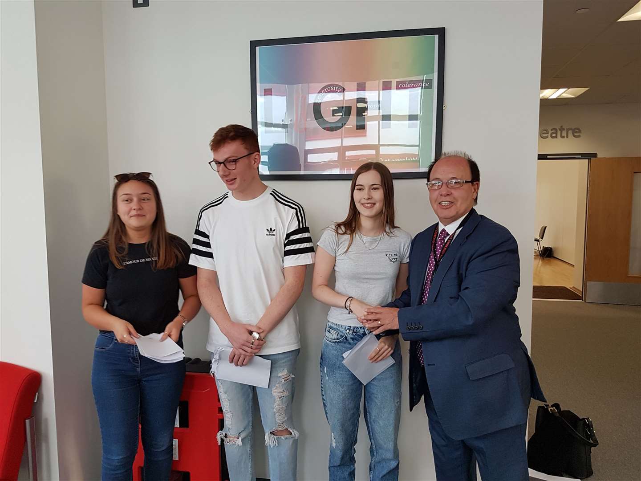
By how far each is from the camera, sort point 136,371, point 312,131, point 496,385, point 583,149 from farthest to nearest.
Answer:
1. point 583,149
2. point 312,131
3. point 136,371
4. point 496,385

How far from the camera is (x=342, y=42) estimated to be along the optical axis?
7.30ft

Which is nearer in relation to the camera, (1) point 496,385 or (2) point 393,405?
(1) point 496,385

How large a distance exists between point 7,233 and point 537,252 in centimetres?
1304

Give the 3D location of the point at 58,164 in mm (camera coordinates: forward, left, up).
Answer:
(2109, 1321, 386)

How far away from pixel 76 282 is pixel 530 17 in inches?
106

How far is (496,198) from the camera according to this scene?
2.17 meters

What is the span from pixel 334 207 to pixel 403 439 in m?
1.35

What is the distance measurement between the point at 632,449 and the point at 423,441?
5.38ft

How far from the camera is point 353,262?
6.07 ft

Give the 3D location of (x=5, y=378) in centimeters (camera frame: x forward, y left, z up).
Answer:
(200, 151, -66)

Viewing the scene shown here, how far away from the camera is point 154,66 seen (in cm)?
243

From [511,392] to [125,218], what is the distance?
1718 mm

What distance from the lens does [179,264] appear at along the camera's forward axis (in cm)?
193

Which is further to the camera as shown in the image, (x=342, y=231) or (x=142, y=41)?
(x=142, y=41)

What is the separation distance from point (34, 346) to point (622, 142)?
27.2 ft

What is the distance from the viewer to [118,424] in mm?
1812

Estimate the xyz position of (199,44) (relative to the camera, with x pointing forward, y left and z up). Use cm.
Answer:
(238, 69, 112)

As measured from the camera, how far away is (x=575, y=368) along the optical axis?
4137mm

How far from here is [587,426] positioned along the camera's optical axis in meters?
2.57

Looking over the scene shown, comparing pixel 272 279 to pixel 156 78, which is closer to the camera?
pixel 272 279

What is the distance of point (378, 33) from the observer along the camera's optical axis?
218 cm

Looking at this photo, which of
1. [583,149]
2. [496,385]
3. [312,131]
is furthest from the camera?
[583,149]
